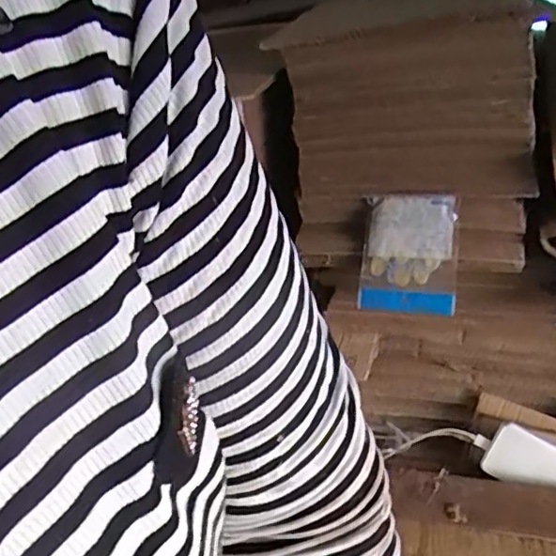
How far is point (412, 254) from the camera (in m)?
0.873
